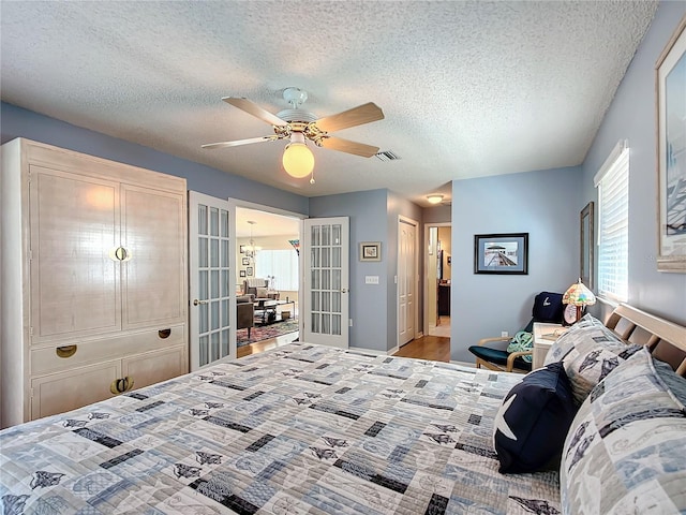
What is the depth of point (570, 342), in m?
1.66
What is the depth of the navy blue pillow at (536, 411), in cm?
112.3
